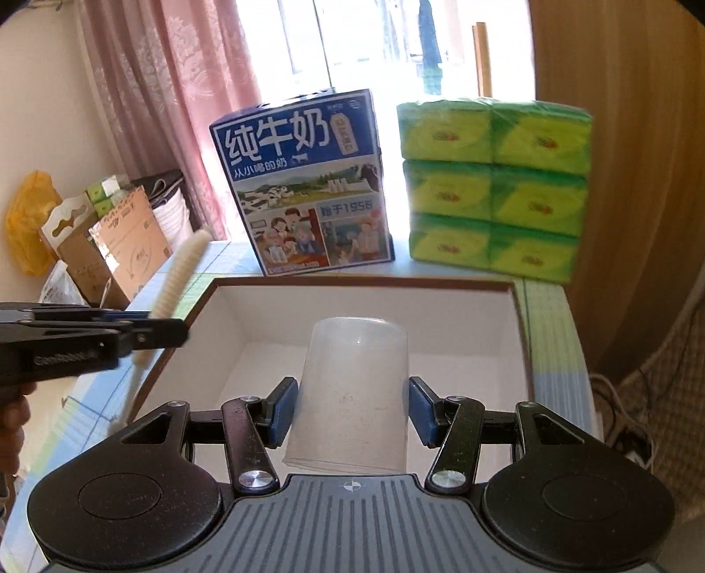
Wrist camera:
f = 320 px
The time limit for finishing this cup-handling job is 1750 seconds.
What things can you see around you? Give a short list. Translucent cup, open box, milk carton, green packs, pink curtain, checked tablecloth
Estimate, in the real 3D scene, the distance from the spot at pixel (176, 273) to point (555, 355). 39.6 cm
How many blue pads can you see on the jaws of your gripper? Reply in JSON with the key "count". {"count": 2}
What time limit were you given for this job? 1750 seconds
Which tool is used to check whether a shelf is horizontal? A spirit level
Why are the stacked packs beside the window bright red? The stacked packs are green, not red.
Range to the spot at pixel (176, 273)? 17.2 cm
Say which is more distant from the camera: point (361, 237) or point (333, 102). point (361, 237)
